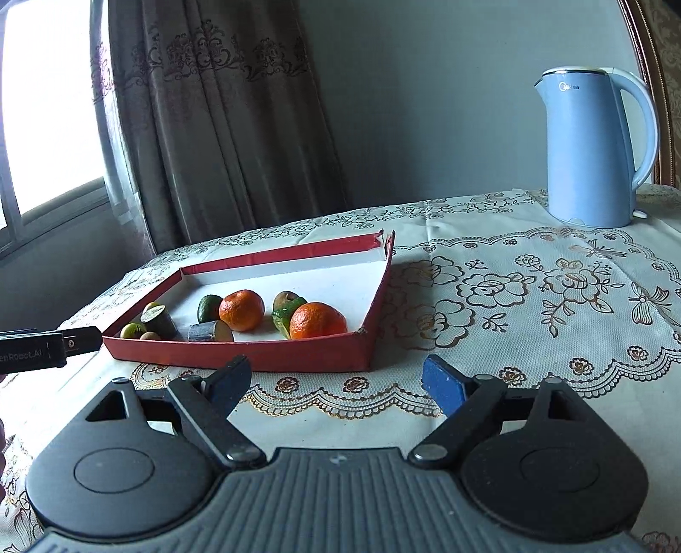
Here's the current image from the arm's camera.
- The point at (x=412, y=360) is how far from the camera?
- 21.3cm
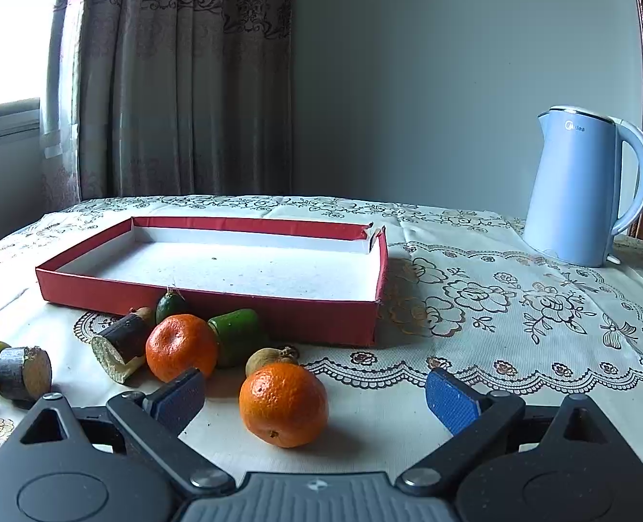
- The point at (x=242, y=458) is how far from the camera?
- 15.4cm
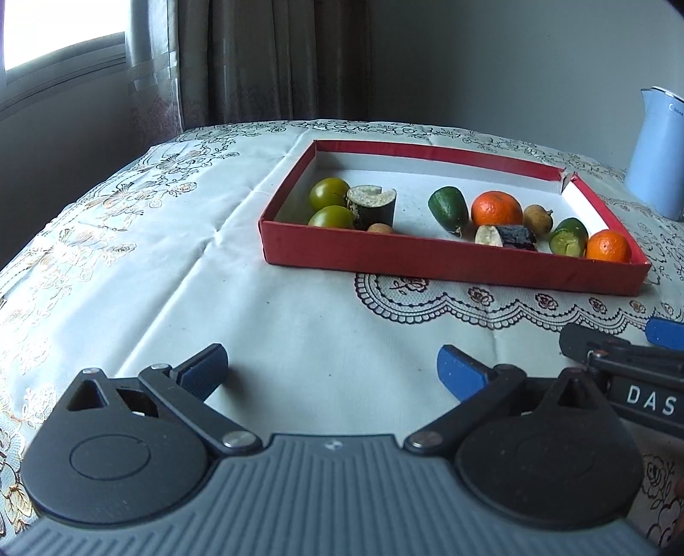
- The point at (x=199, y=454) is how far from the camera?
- 5.3cm
